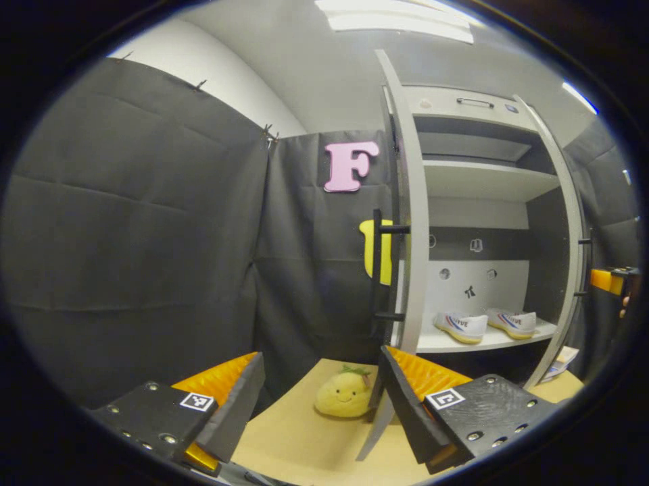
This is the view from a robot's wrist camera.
the surface at (461, 126) camera depth (inches):
17.5
lens-to-surface at (279, 295) distance (inches):
42.5
nearer item, the cabinet near (483, 175) vs the surface at (470, 229):
cabinet near (483, 175)
depth excess of the surface at (320, 301) over the surface at (145, 256) (inches):
17.6
the surface at (296, 211) depth value (inches):
42.9
viewer distance to the surface at (418, 290) (inches):
7.0
